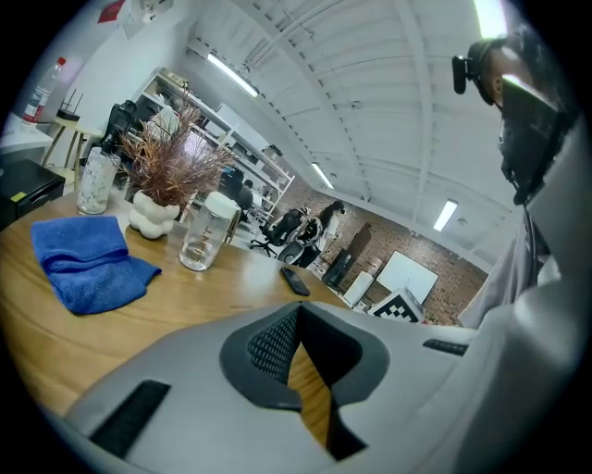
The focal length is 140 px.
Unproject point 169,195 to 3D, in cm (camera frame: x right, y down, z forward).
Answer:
(-23.6, -7.4, 20.1)

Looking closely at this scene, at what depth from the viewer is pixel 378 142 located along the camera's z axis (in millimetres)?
1939

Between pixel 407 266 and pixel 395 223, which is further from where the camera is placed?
pixel 395 223

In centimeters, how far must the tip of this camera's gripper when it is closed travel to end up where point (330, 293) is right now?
60.1

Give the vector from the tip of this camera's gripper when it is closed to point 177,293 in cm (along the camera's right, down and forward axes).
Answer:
(-19.7, 3.9, 6.1)

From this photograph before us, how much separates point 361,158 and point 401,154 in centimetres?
93.2

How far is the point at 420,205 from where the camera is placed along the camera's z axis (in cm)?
246.0

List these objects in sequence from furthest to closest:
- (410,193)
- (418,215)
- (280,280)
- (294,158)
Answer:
(294,158) > (418,215) > (410,193) > (280,280)

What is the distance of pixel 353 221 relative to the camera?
3.95 m

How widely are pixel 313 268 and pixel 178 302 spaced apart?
12.863 ft

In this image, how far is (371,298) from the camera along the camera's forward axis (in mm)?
2985

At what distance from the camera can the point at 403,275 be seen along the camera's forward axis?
2746 mm

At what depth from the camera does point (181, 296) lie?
0.569ft

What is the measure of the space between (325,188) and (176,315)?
5.23m

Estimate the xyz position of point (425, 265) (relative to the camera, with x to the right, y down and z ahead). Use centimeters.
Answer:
(303.0, 70.2, 257.5)

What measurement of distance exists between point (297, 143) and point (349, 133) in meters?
1.60

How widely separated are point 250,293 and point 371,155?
10.222 feet

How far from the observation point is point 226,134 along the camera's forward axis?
2.23 m

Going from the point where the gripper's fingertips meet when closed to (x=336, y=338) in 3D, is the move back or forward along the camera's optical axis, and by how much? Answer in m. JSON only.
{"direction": "back", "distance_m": 0.043}

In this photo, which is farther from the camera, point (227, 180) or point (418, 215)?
point (418, 215)

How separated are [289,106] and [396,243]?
3.98 metres

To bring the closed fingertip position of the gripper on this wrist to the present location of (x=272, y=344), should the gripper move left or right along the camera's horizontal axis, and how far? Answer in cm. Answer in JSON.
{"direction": "left", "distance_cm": 2.2}

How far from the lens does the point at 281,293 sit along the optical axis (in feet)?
1.27

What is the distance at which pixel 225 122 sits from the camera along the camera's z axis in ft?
6.59

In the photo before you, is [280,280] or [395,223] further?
[395,223]

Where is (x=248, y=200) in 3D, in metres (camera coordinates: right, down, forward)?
(-0.833, -0.599, 2.275)

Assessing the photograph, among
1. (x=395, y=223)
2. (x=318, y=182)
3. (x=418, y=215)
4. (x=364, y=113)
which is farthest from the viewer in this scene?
(x=318, y=182)
